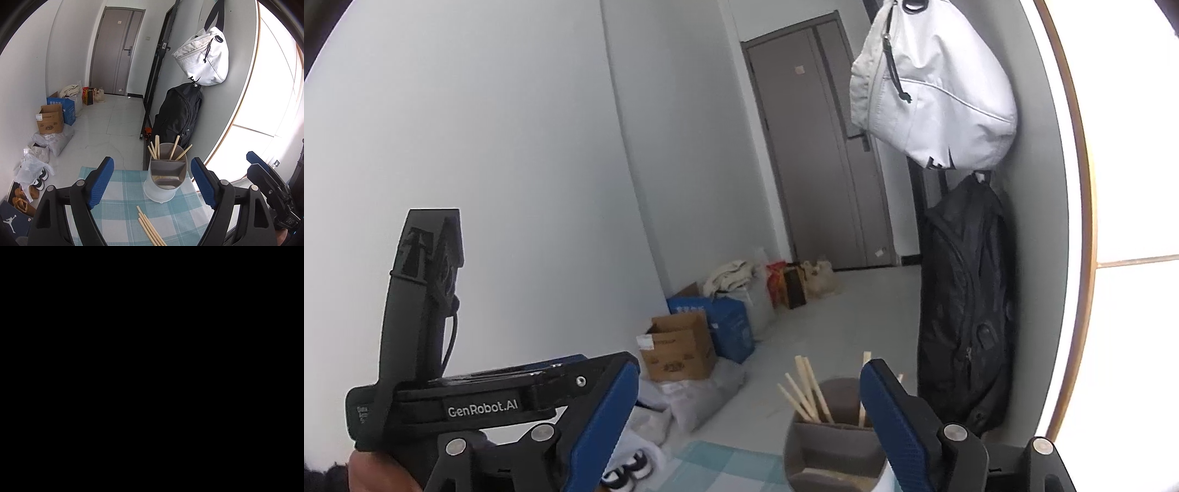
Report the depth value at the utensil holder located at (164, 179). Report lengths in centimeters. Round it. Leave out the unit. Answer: 31
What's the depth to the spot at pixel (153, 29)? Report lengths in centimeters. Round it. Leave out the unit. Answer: 169
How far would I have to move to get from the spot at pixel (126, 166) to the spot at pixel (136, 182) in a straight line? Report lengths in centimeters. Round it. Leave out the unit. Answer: 58
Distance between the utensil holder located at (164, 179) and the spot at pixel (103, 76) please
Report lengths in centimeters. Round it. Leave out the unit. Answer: 247
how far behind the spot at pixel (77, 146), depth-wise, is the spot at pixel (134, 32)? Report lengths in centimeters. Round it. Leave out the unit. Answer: 74
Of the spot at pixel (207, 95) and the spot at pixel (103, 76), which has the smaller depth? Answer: spot at pixel (207, 95)
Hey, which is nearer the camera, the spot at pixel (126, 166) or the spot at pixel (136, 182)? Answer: spot at pixel (136, 182)
